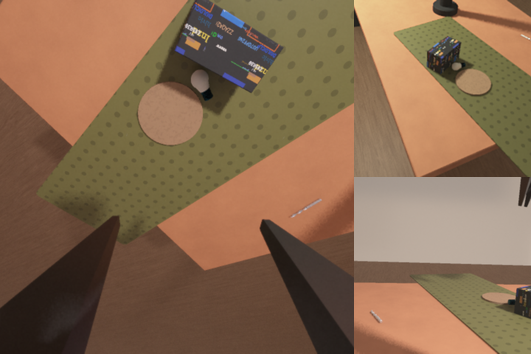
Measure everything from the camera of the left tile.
Give the depth of the coaster at pixel (170, 113) relative to the camera. (in inches) A rough figure will do. Use a full sentence.
Along the camera's viewing axis, the coaster at pixel (170, 113) is 11 inches out.
Give the depth of the bulb at pixel (202, 83) relative to the camera. (in inches) A rough figure will do. Use a full sentence.
Along the camera's viewing axis, the bulb at pixel (202, 83) is 9 inches out.
Give the depth of the surface at (342, 96) relative to the camera. (in inches) A rough figure will do. Use a full sentence.
Along the camera's viewing axis, the surface at (342, 96) is 10 inches out.
Give the depth of the box at pixel (226, 45) relative to the camera. (in inches) A rough figure will do. Use a full sentence.
Along the camera's viewing axis, the box at pixel (226, 45) is 7 inches out.
Give the depth of the surface at (51, 261) relative to the camera. (in inches) A rough figure will do. Use a full sentence.
Along the camera's viewing axis, the surface at (51, 261) is 69 inches out.
Give the depth of the surface at (235, 312) relative to the camera. (in inches) A rough figure will do. Use a full sentence.
Along the camera's viewing axis, the surface at (235, 312) is 87 inches out.
